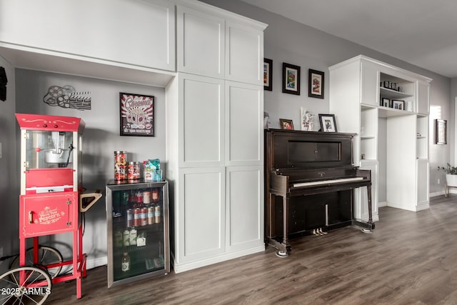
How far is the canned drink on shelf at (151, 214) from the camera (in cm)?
228.3
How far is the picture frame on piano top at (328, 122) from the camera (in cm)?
384.4
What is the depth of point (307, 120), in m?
3.68
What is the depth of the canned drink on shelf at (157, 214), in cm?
230.3
